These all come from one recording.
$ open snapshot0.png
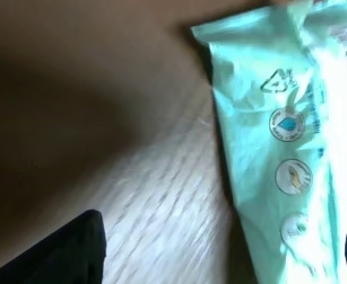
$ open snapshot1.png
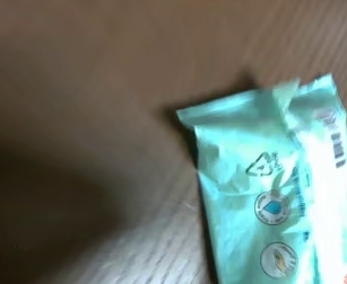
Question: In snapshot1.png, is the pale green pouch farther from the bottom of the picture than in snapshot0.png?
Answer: no

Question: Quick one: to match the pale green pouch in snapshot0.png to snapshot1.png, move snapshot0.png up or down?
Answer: down

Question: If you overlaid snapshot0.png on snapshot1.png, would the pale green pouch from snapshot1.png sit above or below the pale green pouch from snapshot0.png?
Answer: below

